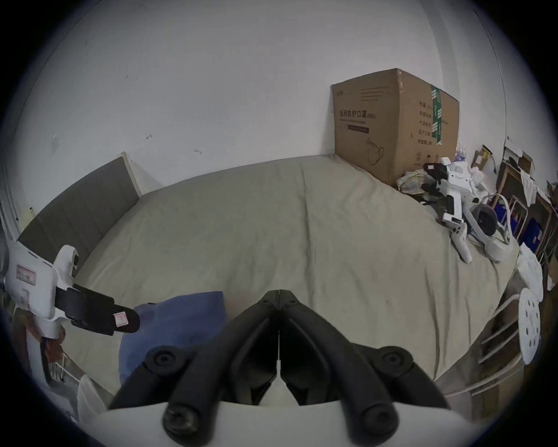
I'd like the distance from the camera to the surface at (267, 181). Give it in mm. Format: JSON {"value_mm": 715}
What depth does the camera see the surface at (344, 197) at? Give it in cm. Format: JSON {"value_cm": 52.4}
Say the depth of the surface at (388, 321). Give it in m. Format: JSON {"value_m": 0.200}
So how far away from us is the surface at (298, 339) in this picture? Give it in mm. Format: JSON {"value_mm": 68}
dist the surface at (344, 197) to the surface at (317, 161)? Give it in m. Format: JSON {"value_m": 0.481}
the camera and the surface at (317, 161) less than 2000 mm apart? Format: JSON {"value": true}
